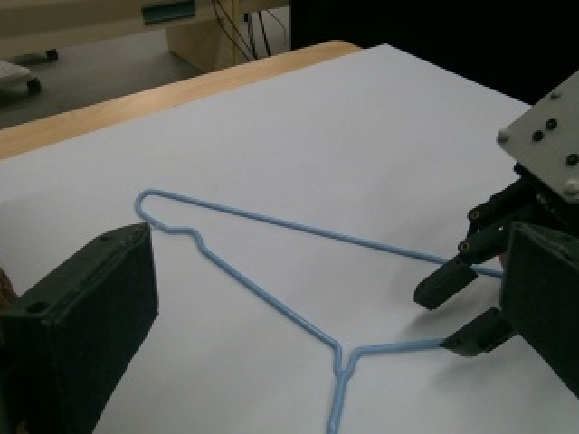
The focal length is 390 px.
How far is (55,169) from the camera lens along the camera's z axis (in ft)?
1.19

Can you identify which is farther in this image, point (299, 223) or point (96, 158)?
point (96, 158)

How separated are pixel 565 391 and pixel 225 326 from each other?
0.22m

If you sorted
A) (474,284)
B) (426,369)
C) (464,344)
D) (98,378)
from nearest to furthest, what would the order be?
(98,378), (464,344), (426,369), (474,284)

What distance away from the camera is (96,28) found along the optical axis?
127.8cm

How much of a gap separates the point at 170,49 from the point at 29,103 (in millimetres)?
743

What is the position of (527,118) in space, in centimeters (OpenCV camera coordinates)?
(12.2, -5.1, 20.0)

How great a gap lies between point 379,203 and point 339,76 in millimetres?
268

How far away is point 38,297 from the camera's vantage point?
6.3 centimetres

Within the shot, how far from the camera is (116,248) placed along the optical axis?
8.1 cm

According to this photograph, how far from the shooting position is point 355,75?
56.1cm

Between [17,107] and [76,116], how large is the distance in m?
1.36

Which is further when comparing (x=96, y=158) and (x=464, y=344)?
(x=96, y=158)

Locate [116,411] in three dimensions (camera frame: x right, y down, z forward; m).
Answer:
(-0.096, 0.108, 0.216)

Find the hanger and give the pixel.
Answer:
(266, 292)

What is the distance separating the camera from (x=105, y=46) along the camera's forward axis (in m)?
1.99

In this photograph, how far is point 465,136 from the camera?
0.46m

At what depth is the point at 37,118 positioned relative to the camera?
1462mm
